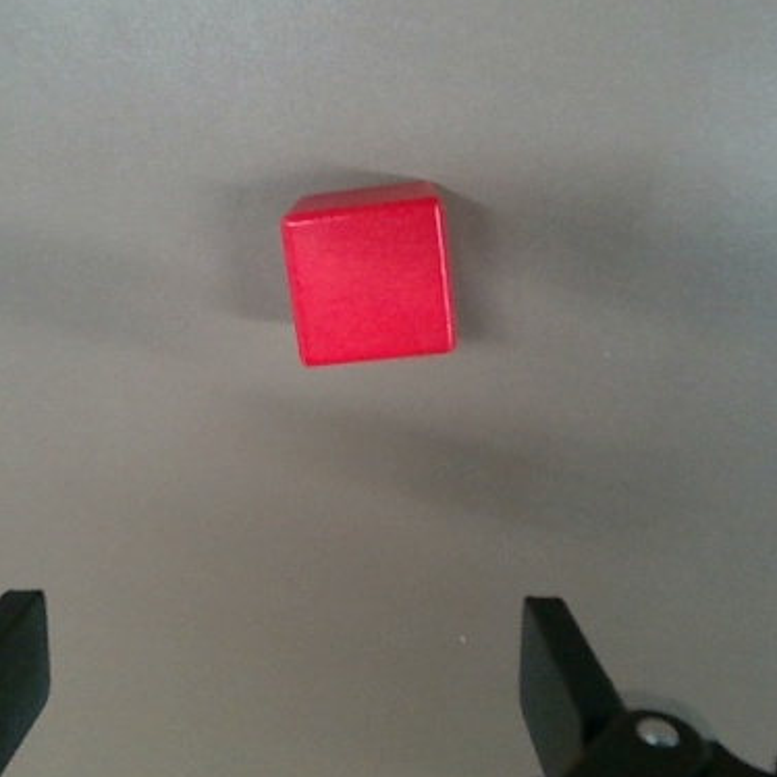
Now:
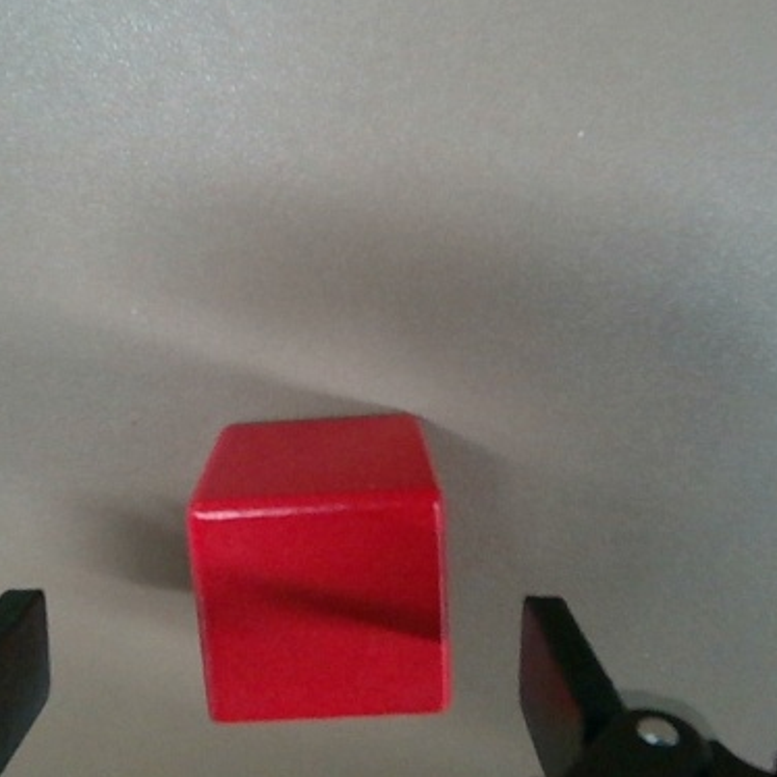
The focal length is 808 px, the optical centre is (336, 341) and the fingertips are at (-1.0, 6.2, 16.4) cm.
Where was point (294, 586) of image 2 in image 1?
[350, 264]
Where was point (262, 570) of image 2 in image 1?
[330, 254]
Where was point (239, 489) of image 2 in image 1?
[314, 210]
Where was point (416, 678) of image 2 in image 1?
[430, 326]
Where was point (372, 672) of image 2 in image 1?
[402, 322]
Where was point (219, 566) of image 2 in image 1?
[302, 253]
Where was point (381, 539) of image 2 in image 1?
[403, 229]
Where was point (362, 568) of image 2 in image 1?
[392, 248]
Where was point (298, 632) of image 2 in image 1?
[353, 296]
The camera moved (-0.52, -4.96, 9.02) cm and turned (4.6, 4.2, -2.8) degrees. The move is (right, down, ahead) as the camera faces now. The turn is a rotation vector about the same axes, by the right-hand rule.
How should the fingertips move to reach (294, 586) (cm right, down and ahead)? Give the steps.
Same point in image 1: (350, 264)
Lens distortion: small
Without the rotation = (350, 264) rotated by (-4.6, -4.2, 2.8) degrees = (293, 328)
Parallax in y = 328 - 586 = -258 px
Pixels from centre = 328 - 341 = -13 px
Depth = (focal length * move down - pixels from centre * move ahead) / parallax = (808 * (-4.96) - (-13) * 9.02) / (-258) = (-4007.68 - (-117.26)) / (-258) = -3890.42 / (-258) = 15.1 cm
Right of the camera = (x - centre x) * depth / focal length = (294 - 336) * 15.1 / 808 = -0.8 cm
Down from the camera = (y - centre y) * depth / focal length = (586 - 341) * 15.1 / 808 = 4.6 cm
From the fingertips = (right, down, depth) - fingertips = (-0.8, 4.6, 15.1) - (-1.0, 6.2, 16.4) = (0.2, -1.6, -1.3) cm
Is that point where the fingertips would close? maybe
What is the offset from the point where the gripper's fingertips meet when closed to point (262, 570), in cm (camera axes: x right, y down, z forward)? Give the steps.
Same point in image 1: (330, 254)
Lens distortion: small
Without the rotation = (330, 254) rotated by (-4.6, -4.2, 2.8) degrees = (273, 317)
Parallax in y = 317 - 570 = -253 px
Pixels from centre = 317 - 341 = -24 px
Depth = (focal length * move down - pixels from centre * move ahead) / parallax = (808 * (-4.96) - (-24) * 9.02) / (-253) = (-4007.68 - (-216.48)) / (-253) = -3791.2 / (-253) = 15.0 cm
Right of the camera = (x - centre x) * depth / focal length = (262 - 336) * 15.0 / 808 = -1.4 cm
Down from the camera = (y - centre y) * depth / focal length = (570 - 341) * 15.0 / 808 = 4.3 cm
From the fingertips = (right, down, depth) - fingertips = (-1.4, 4.3, 15.0) - (-1.0, 6.2, 16.4) = (-0.4, -1.9, -1.4) cm
Is that point where the fingertips would close? no
